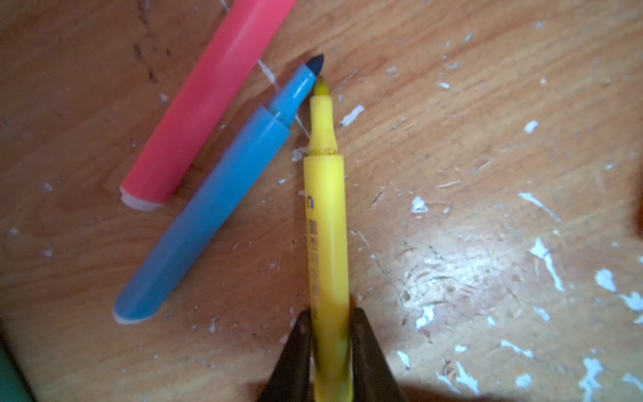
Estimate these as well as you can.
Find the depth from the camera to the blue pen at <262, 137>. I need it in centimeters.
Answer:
8.0 cm, roughly.
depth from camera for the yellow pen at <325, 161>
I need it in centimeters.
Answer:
Roughly 7.9 cm.
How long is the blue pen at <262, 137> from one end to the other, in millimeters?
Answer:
I make the blue pen at <262, 137> about 123 mm.
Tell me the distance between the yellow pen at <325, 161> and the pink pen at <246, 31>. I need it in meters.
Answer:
Roughly 0.051 m in a straight line.
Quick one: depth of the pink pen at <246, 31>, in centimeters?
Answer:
Approximately 7.9 cm.
